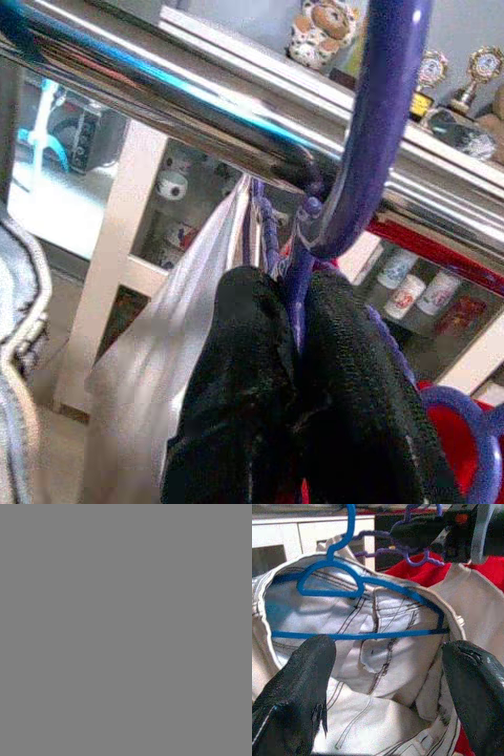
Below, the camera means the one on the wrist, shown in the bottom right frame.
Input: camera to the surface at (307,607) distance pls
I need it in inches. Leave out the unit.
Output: 9.4
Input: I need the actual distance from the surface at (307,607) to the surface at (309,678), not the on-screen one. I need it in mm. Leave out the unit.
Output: 185
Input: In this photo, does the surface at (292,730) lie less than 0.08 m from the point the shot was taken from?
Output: yes
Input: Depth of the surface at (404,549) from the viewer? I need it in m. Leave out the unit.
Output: 0.256
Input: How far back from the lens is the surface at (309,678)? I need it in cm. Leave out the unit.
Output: 6.8
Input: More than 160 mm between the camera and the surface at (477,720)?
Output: no
